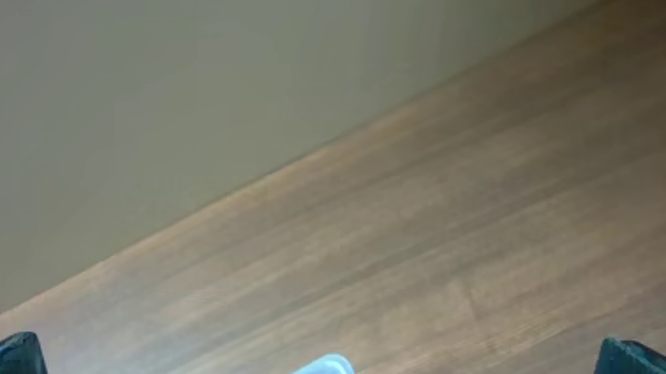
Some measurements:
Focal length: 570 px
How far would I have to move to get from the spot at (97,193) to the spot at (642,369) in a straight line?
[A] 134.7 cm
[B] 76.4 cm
[B]
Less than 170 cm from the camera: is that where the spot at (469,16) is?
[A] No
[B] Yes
[B]
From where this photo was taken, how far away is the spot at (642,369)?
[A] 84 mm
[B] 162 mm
[A]
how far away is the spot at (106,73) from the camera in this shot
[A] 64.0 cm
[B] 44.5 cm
[A]
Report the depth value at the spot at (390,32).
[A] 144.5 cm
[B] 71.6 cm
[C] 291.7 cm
[B]
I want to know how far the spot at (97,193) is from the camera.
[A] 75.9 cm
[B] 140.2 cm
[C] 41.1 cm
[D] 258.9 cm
[A]
